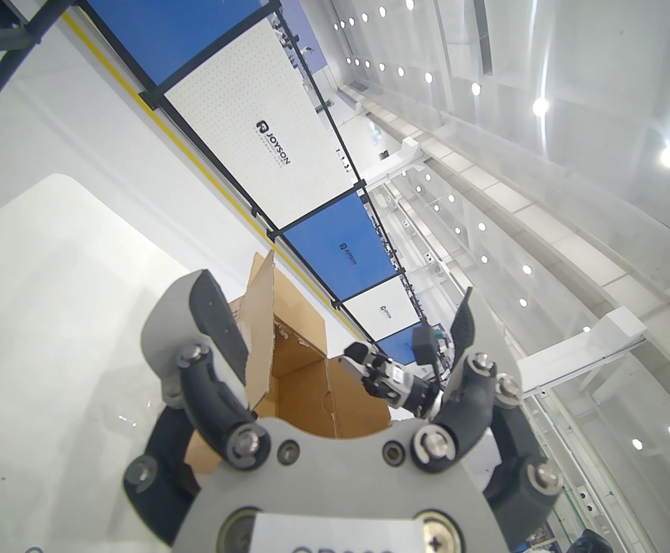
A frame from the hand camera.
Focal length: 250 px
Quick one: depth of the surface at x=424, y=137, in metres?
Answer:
6.94
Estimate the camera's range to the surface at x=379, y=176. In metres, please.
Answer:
7.12
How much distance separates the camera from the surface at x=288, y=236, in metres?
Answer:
2.93
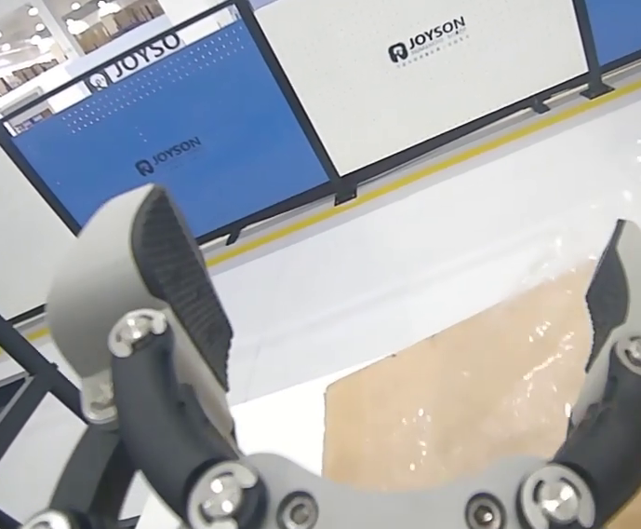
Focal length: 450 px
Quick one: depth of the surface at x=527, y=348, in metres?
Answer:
0.22
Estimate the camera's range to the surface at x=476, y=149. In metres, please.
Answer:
2.28
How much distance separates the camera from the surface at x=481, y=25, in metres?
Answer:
2.00
